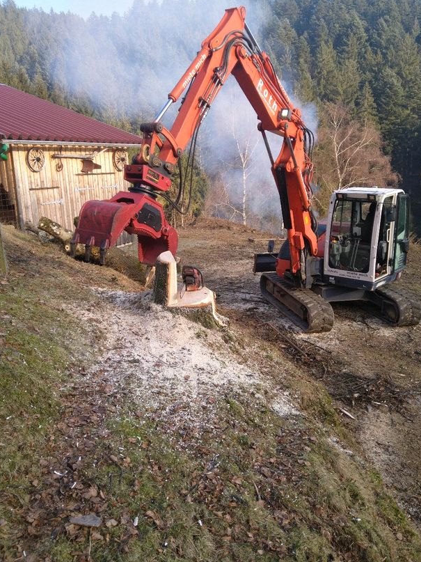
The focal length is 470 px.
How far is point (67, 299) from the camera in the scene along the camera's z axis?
22.3 feet

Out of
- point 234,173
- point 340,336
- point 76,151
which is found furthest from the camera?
point 234,173

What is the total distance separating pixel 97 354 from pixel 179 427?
5.31 ft

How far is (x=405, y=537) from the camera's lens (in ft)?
12.8

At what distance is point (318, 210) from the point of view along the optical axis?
30.2 meters

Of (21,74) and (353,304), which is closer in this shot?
(353,304)

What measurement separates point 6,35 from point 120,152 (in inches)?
3055

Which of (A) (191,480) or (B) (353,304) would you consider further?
(B) (353,304)

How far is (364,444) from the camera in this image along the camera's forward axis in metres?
5.20

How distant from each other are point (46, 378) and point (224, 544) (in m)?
2.40

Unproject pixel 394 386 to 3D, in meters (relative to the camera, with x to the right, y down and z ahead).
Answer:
(2.53, 1.45, 6.44)

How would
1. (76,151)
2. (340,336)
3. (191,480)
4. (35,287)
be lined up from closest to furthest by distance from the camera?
(191,480)
(35,287)
(340,336)
(76,151)

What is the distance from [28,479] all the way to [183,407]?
169cm

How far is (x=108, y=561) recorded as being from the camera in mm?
3034

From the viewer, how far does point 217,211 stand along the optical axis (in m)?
33.4

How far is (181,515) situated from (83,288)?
471cm

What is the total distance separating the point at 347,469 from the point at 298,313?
398 centimetres

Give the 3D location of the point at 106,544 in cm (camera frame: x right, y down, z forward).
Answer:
(-70, 177, 315)

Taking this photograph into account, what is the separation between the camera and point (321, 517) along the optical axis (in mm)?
3791

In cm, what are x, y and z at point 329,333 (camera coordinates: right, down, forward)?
(210, 92, 826)

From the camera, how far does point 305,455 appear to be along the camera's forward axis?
446 cm

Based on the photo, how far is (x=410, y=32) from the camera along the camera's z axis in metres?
69.6

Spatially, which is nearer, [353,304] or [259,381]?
[259,381]
